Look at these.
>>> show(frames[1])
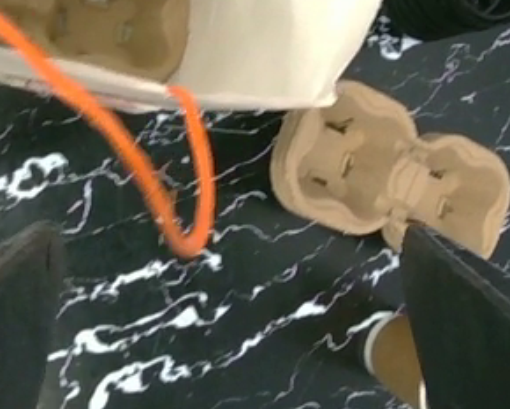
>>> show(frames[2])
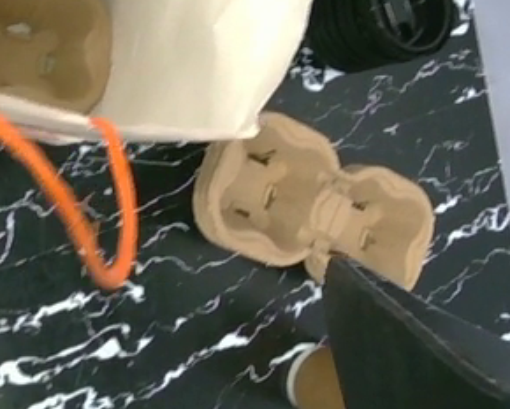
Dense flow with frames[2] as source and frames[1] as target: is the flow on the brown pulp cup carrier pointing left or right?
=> right
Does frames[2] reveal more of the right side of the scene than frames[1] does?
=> yes
